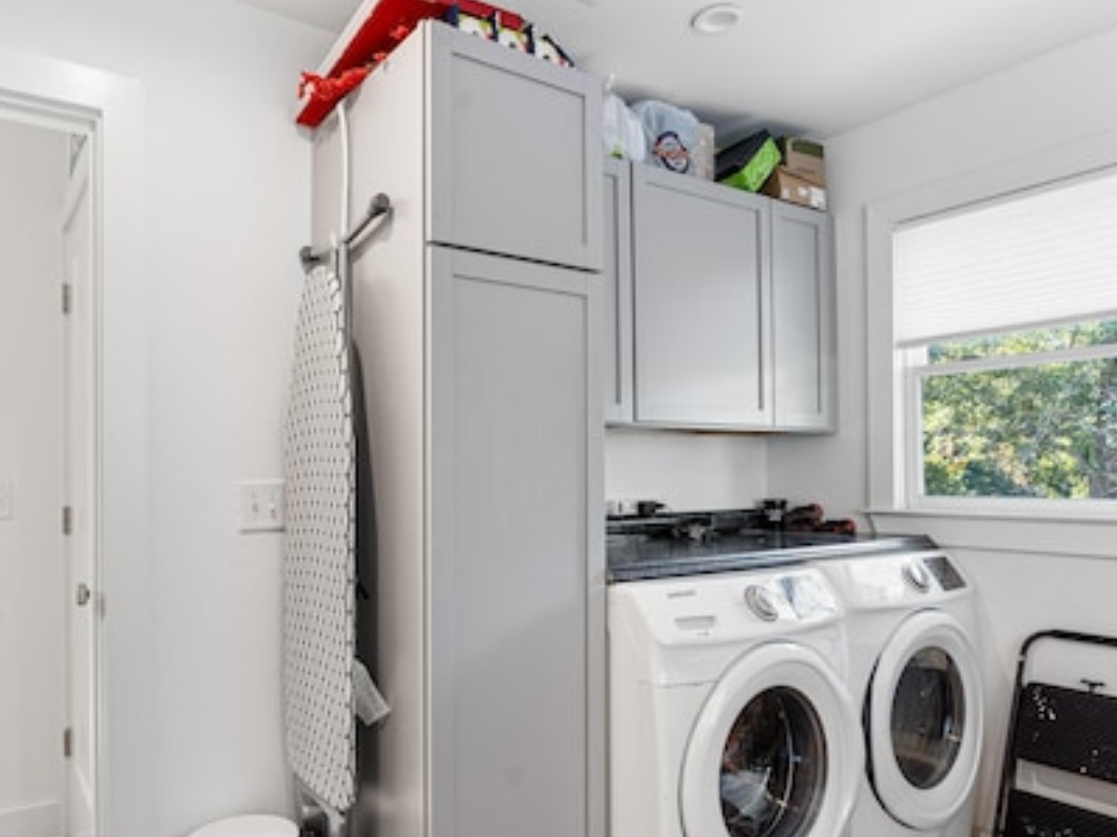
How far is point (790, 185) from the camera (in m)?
2.877
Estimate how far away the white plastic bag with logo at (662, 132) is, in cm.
261.7
